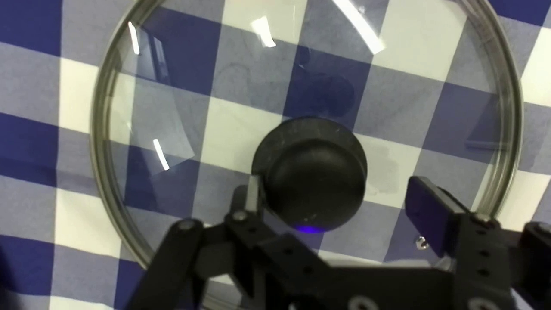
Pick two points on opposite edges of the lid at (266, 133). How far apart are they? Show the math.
True size ≈ 25.0 cm
Edge pixels: (92, 133), (520, 133)
Apparent size = 520 − 92 = 428 px
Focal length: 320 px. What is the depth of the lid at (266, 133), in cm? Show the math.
Depth = focal length × true size / apparent size = 320 × 25.0 / 428 = 18.7 cm
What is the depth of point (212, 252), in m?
0.110
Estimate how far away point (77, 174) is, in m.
0.198
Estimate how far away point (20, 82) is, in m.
0.183
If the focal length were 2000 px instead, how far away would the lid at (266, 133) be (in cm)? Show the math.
Depth = focal length × true size / apparent size = 2000 × 25.0 / 428 = 116.8 cm
